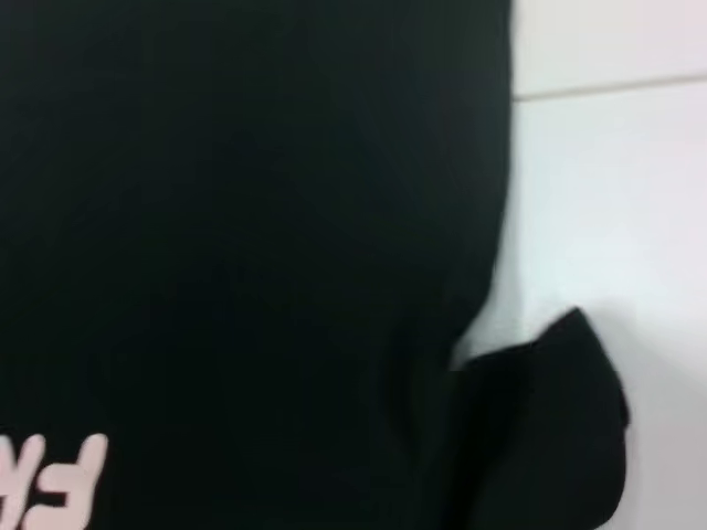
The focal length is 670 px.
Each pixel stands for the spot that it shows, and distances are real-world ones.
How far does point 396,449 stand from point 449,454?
0.071 ft

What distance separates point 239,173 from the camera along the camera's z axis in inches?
14.37

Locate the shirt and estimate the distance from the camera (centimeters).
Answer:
[244, 221], 34.8 centimeters

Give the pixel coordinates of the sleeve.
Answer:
[541, 443]

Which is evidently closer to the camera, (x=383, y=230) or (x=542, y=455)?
(x=542, y=455)

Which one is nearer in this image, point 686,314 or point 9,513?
point 686,314

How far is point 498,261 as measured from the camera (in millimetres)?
290

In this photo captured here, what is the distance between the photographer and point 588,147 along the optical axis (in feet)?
0.988

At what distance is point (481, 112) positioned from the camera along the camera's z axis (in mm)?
329

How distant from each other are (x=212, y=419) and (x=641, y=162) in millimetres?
218

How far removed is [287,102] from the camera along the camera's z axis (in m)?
0.377

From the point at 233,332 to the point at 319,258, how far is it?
0.054 m

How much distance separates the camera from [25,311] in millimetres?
371

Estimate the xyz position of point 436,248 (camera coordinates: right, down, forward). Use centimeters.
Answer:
(3.5, -0.8, 30.2)

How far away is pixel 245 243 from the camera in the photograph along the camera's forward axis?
34.1 cm

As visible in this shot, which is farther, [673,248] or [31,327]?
[31,327]

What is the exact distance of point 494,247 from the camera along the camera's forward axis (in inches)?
11.54

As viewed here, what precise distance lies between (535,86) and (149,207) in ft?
0.709

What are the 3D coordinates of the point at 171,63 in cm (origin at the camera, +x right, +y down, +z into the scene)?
(-11.9, -12.9, 42.7)
